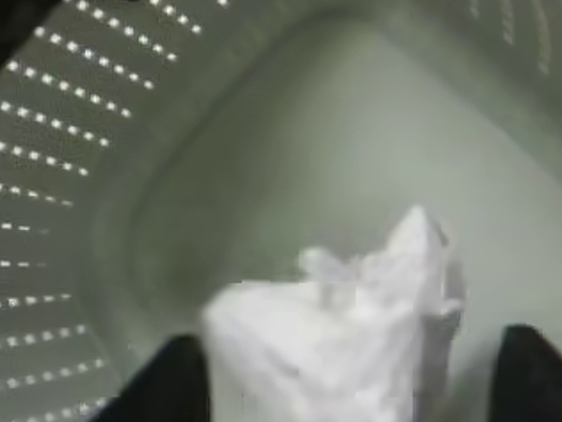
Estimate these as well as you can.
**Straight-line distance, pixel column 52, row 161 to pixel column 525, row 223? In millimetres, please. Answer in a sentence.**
A straight line from pixel column 52, row 161 to pixel column 525, row 223 would be 148 mm long.

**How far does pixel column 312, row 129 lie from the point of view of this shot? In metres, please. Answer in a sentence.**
The distance between the lens and pixel column 312, row 129 is 0.280 m.

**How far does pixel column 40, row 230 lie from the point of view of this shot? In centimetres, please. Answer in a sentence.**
In camera coordinates, pixel column 40, row 230 has a depth of 28.9 cm.

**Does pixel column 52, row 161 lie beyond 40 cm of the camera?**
No.

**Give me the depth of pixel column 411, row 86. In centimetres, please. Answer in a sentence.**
From the viewpoint of this photo, pixel column 411, row 86 is 26.6 cm away.

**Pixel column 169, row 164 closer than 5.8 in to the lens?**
No.

